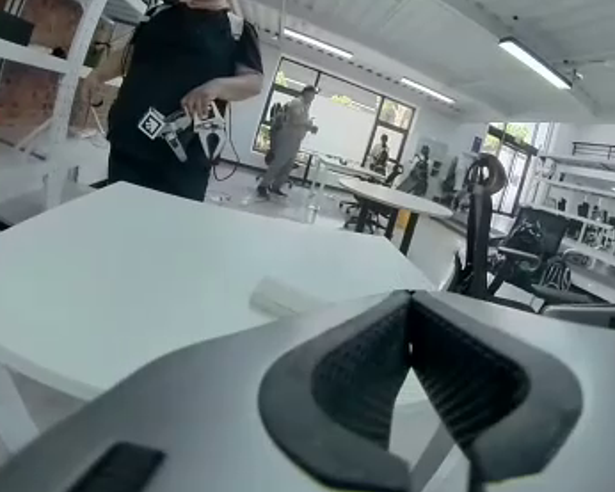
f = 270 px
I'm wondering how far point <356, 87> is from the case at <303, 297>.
approx. 4.89 meters

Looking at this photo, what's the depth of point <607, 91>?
approx. 1.61 meters

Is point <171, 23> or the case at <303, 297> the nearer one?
the case at <303, 297>

